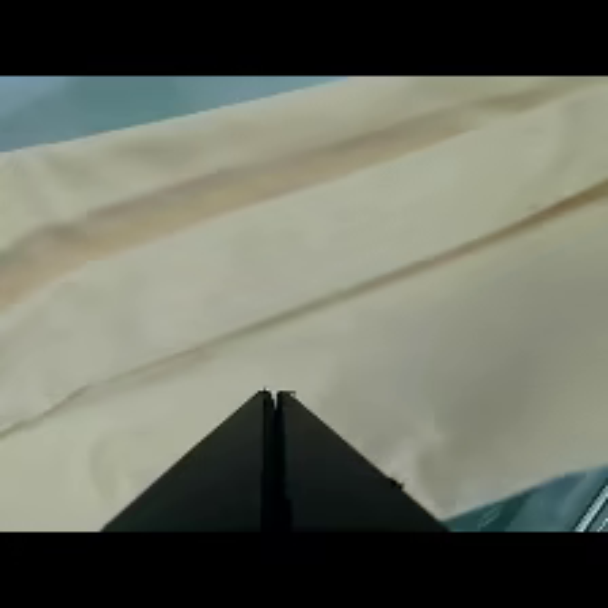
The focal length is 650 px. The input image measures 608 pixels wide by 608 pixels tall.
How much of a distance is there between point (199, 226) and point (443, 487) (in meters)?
0.205

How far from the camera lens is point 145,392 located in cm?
25.7

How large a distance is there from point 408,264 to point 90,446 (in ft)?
0.588

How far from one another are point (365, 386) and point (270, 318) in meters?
0.067

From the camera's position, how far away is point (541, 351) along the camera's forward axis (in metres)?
0.403

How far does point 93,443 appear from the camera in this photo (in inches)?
9.72

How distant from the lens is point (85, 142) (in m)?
0.236

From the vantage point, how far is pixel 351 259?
313 millimetres

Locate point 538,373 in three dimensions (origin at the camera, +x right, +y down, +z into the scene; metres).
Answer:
(0.158, 0.036, 0.404)

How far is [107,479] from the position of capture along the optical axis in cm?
25.1

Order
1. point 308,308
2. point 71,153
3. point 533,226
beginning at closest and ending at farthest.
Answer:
point 71,153
point 308,308
point 533,226

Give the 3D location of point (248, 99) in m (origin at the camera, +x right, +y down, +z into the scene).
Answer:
(-0.015, -0.090, 0.272)

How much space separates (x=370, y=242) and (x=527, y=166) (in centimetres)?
12.6

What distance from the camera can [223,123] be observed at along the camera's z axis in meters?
0.267

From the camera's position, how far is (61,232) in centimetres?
23.5

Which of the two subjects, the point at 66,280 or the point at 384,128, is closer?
the point at 66,280

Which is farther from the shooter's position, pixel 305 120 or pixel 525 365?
pixel 525 365

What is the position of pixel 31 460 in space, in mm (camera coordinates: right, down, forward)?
(-91, 52, 234)

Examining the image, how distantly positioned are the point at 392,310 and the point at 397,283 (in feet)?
0.046

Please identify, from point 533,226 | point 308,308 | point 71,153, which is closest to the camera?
point 71,153

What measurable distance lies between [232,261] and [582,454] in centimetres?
29.6

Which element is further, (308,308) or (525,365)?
(525,365)

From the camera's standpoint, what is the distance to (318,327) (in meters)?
0.304
